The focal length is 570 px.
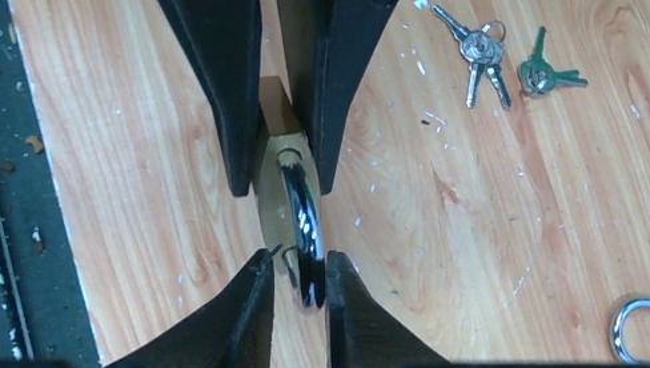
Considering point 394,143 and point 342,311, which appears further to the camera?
point 394,143

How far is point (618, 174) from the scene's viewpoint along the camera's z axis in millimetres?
364

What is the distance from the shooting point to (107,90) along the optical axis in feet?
0.972

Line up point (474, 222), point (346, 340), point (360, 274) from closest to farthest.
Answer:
1. point (346, 340)
2. point (360, 274)
3. point (474, 222)

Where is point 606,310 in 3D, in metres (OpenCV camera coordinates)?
(0.172, 0.077, 0.348)

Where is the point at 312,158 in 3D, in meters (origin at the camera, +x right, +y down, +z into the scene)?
(-0.003, -0.007, 0.153)

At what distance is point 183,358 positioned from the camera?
3.08 inches

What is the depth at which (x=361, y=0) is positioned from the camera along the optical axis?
0.123 m

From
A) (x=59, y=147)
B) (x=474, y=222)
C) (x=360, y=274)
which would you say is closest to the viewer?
(x=59, y=147)

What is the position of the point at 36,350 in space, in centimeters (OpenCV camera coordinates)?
(-14.6, 8.4, 28.7)

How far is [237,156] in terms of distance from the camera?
0.529 ft

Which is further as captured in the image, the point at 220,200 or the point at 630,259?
the point at 630,259

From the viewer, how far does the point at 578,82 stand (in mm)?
365

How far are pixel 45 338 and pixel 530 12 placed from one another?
340 millimetres

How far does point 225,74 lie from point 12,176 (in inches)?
8.39

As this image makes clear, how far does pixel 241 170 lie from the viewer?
166 mm

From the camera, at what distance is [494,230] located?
337 millimetres

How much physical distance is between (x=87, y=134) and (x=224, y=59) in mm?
187

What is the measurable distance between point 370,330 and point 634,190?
0.335m

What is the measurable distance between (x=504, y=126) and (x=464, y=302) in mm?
109

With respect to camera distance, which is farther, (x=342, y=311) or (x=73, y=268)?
(x=73, y=268)

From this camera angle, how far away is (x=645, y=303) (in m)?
0.344

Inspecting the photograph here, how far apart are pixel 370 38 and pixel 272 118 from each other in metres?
0.036
